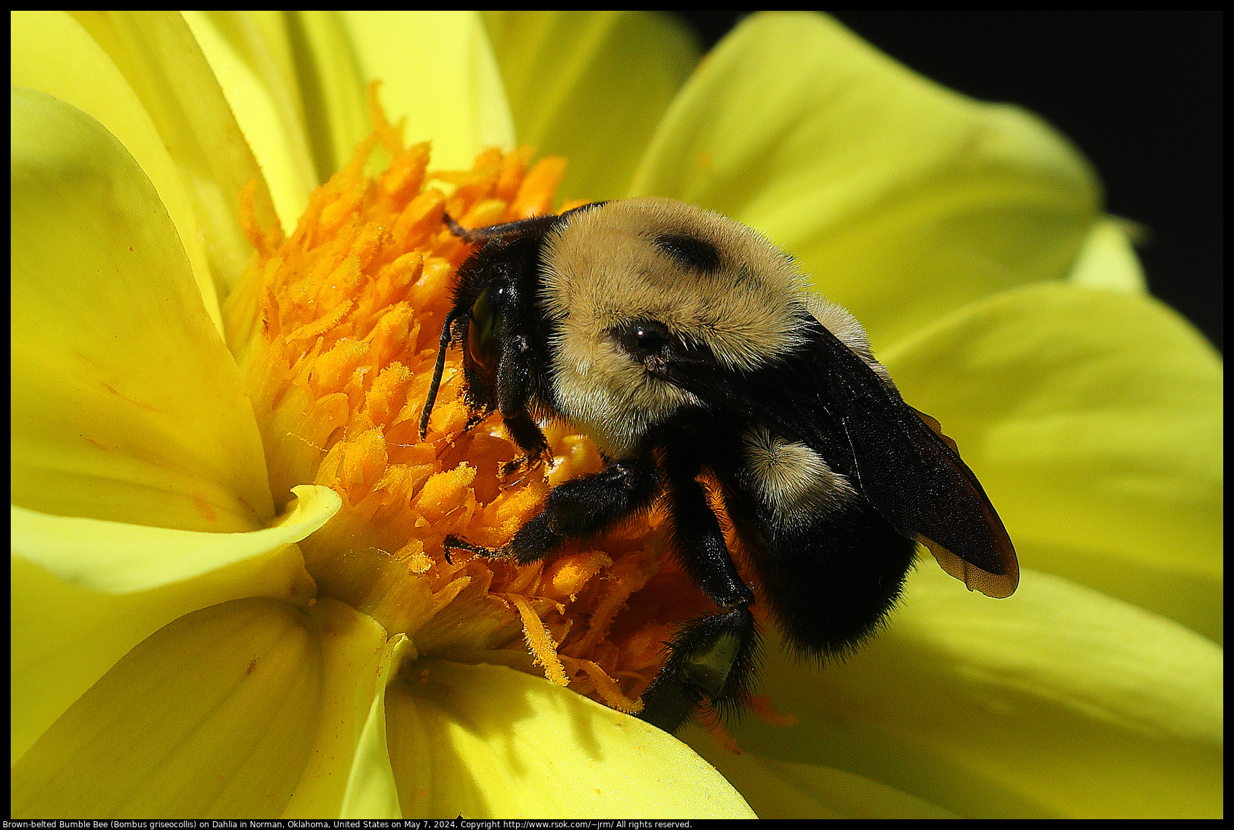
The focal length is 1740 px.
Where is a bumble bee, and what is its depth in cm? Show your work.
Pixel: (716, 416)
Endpoints: (449, 219), (1007, 594)
Span in the image = √((1007 - 449)² + (594 - 219)²) = 672 px
Real span ≈ 1.7 cm
Distance from the camera = focal length × real span / span in the image = 1740 × 1.7 / 672 = 4.4 cm
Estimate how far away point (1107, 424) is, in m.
0.062
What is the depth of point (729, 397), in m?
0.044
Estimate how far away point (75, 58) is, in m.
0.048
